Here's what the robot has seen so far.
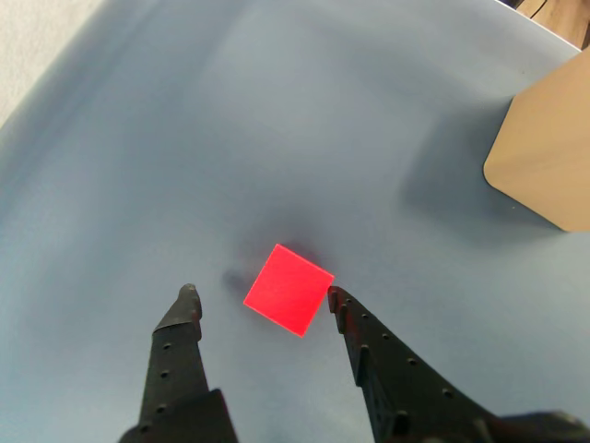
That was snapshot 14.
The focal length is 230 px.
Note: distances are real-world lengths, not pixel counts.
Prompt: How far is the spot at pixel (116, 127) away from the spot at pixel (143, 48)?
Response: 0.065 m

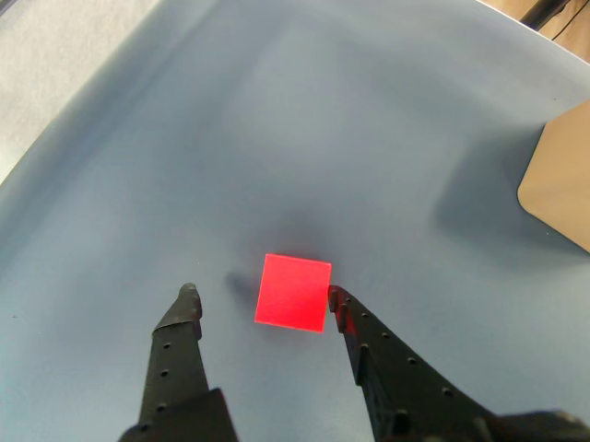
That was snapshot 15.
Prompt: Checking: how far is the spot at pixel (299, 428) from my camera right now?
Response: 0.140 m

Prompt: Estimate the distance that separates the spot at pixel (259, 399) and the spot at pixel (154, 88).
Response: 0.224 m

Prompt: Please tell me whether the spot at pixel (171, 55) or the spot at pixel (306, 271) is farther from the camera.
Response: The spot at pixel (171, 55)

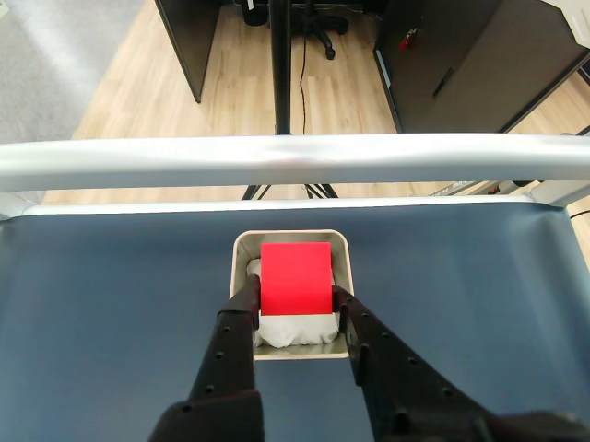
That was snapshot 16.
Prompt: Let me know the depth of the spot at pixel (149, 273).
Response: 0.221 m

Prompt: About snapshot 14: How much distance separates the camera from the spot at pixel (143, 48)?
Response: 0.169 m

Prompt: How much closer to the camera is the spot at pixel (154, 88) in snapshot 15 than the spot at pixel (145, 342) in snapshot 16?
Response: 0.037 m

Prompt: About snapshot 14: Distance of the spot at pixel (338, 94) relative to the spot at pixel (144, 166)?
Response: 0.153 m

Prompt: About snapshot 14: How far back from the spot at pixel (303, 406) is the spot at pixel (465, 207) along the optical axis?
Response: 0.023 m

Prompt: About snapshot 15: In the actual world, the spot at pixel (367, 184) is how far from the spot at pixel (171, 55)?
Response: 0.174 m

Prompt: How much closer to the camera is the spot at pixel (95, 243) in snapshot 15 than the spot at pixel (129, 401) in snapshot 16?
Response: 0.038 m

